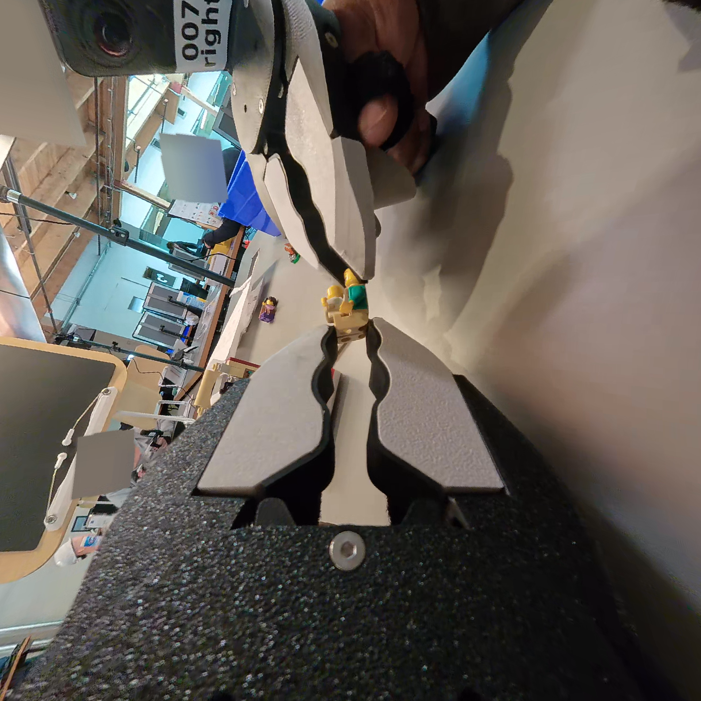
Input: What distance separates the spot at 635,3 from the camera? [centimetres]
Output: 12.1 cm
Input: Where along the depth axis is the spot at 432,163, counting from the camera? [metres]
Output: 0.207 m
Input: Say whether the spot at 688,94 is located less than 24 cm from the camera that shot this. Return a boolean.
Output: true
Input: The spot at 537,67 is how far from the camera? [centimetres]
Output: 15.4 cm
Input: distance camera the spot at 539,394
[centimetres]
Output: 10.6 cm
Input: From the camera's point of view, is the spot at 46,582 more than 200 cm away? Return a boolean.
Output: true
